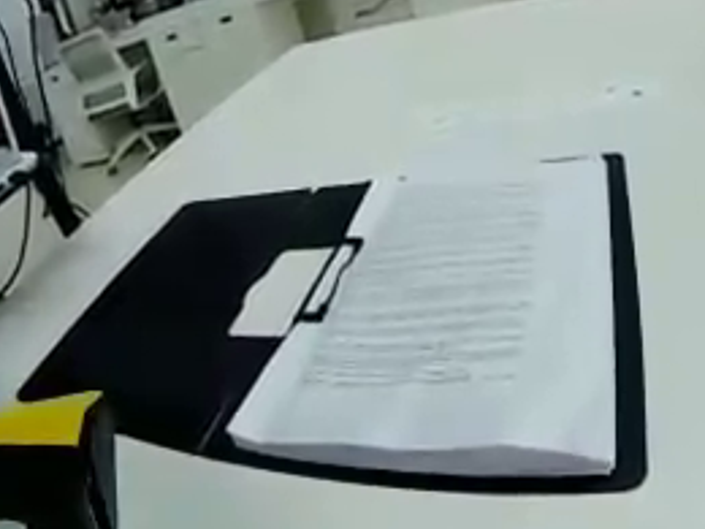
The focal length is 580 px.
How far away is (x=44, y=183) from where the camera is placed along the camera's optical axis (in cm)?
76.3

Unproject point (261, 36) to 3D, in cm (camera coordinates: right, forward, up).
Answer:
(-46.6, 261.5, 108.9)

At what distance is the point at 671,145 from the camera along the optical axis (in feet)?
1.431

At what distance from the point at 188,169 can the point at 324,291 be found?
44.2 centimetres

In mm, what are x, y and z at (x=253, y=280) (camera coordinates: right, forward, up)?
(-84, 485, -15)

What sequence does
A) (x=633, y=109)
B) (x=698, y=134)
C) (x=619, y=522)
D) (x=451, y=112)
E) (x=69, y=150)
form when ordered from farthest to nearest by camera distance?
(x=69, y=150), (x=451, y=112), (x=633, y=109), (x=698, y=134), (x=619, y=522)

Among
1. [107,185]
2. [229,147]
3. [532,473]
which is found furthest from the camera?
[107,185]

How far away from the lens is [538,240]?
0.383m

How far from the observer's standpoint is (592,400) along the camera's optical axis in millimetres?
261

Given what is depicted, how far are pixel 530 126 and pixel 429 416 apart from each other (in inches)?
14.66

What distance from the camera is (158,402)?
0.392 m

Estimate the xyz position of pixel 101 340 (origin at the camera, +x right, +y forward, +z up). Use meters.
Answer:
(-0.227, 0.483, -0.075)

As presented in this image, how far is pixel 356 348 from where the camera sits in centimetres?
35.8

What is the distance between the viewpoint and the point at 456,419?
28.3 centimetres

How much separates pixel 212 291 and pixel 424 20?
0.848m

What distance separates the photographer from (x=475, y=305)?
1.153 feet

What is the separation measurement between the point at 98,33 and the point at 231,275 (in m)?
3.117

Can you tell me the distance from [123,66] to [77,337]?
2992 millimetres

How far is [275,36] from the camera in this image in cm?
271.4

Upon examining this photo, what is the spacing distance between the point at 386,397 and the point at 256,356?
124 millimetres

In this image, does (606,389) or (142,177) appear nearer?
(606,389)

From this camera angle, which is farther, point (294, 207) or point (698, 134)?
point (294, 207)

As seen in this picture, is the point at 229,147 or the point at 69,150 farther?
the point at 69,150
